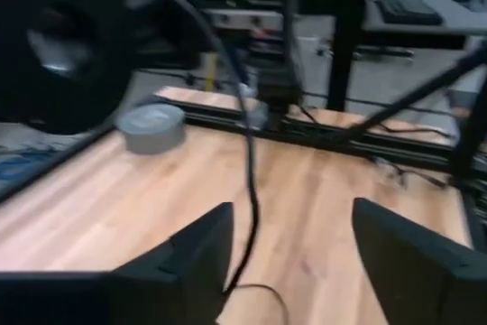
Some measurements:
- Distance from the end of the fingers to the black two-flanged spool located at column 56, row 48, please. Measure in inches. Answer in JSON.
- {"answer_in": 4.7}
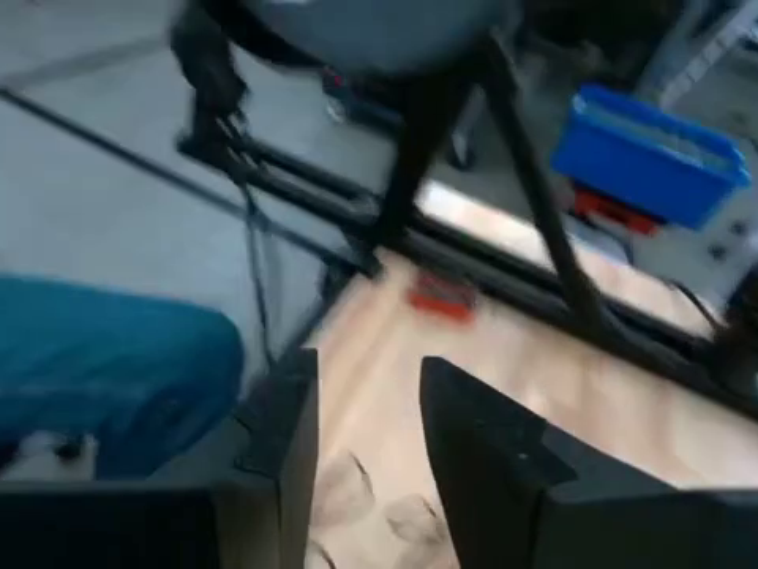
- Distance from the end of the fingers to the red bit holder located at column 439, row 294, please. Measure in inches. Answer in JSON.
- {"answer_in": 16.1}
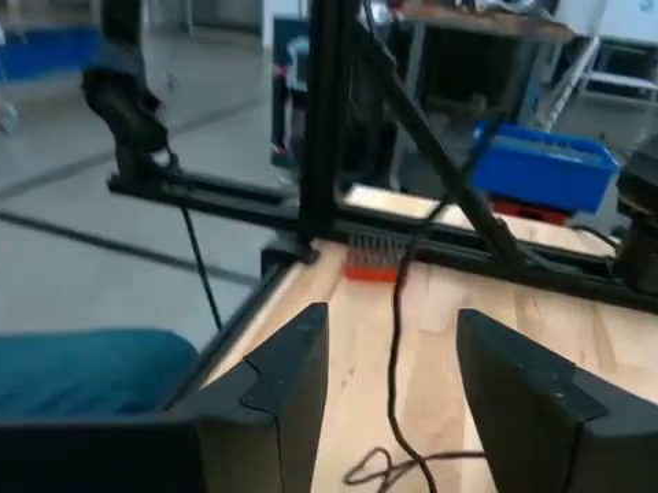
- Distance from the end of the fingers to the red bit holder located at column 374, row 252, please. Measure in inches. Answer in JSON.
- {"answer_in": 14.4}
